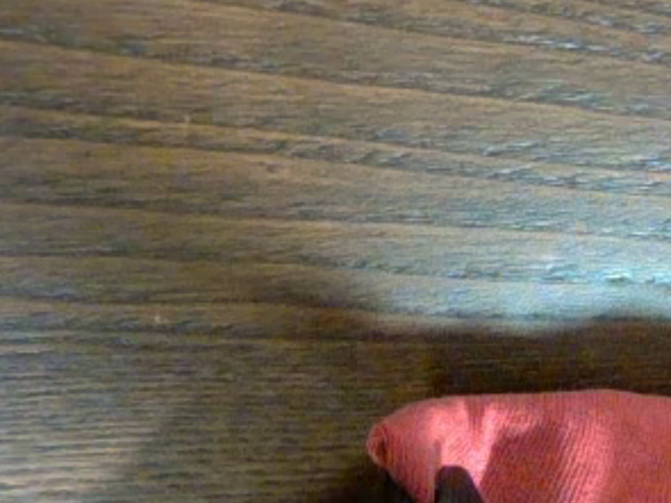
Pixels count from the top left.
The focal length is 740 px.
[request] Depth reading at the point at (299, 219) in cm?
[reply] 9.7 cm
[request] Checking: how far is the point at (260, 310) from the point at (299, 219) in cm?
[reply] 1.3 cm
[request] What's the range from the camera to the point at (446, 171) in cm?
[reply] 9.9 cm
